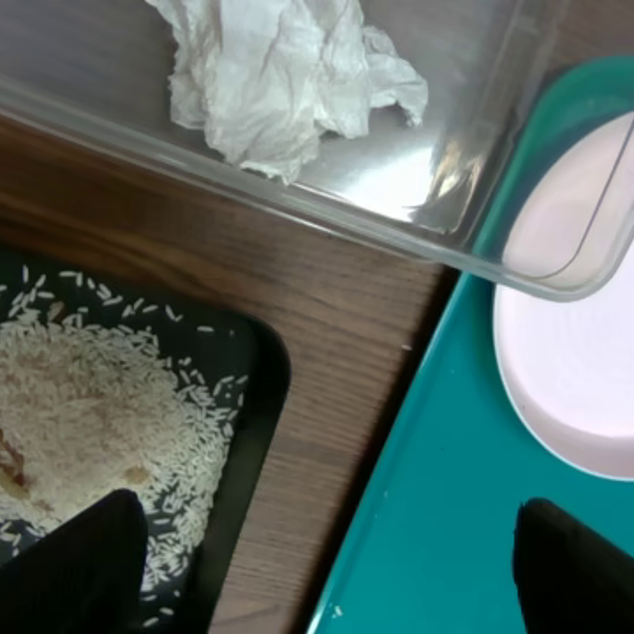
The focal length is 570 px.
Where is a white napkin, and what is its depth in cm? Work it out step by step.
Pixel: (286, 71)
Edge pixels: (171, 91), (427, 91)
Size in the image = 427 - 171 = 256 px
Real size ≈ 10.1 cm
Distance = focal length · real size / size in the image = 570 · 10.1 / 256 = 22.5 cm
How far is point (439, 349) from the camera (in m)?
0.28
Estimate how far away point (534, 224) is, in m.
0.26
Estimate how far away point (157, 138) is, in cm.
23.9
